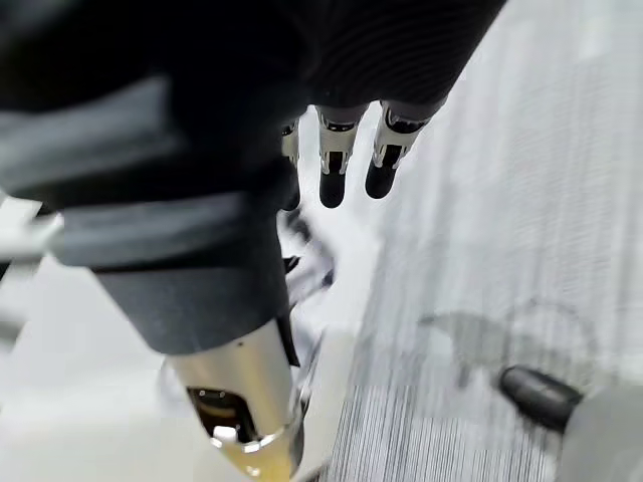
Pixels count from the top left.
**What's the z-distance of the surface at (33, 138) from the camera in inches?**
1.8 inches

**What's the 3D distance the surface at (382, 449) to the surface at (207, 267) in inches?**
24.5 inches

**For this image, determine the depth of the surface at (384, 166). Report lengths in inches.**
6.1 inches

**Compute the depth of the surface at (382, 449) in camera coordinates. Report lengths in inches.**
21.8 inches

